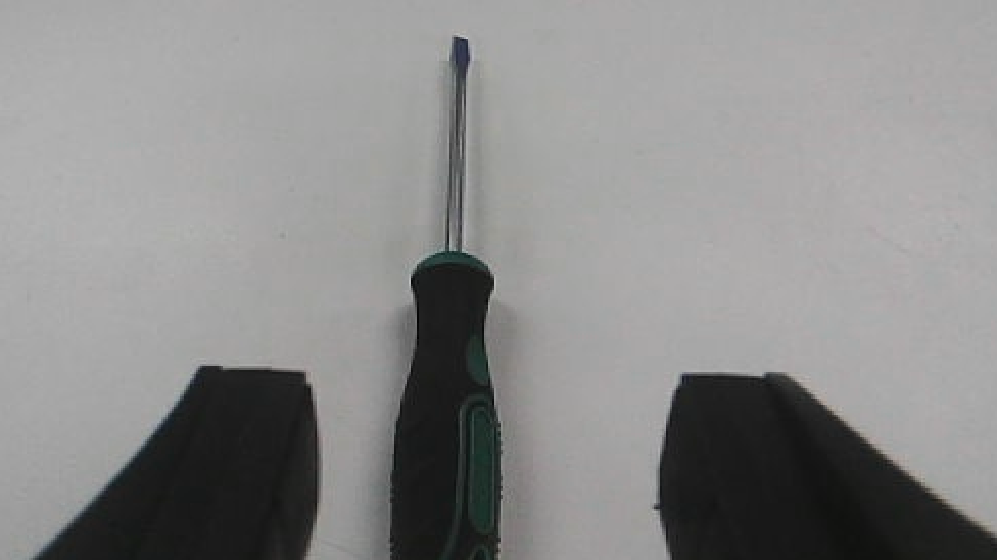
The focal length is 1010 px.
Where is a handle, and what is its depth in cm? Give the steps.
Pixel: (448, 434)
Opposite edges: (395, 443), (500, 446)
Span in pixels = sqrt((500 - 395)^2 + (446 - 443)^2) = 105 px
Real span: about 2.9 cm
Depth = focal length * real span / span in pixels = 1010 * 2.9 / 105 = 27.9 cm
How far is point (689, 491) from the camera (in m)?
0.10
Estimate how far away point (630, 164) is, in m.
0.36
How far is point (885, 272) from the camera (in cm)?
33.3
